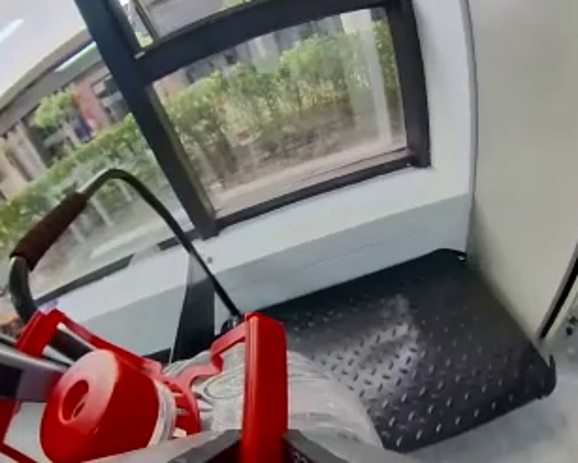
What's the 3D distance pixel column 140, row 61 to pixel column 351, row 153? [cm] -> Approximately 85.7 cm.
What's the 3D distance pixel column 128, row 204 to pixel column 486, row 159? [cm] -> Approximately 135.9 cm.
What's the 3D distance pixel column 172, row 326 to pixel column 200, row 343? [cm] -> Approximately 51.9 cm.
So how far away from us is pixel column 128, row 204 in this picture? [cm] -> Around 117.8 cm.
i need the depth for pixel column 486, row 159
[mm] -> It's roughly 788 mm from the lens.
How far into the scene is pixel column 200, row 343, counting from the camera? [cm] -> Roughly 56.1 cm from the viewpoint.
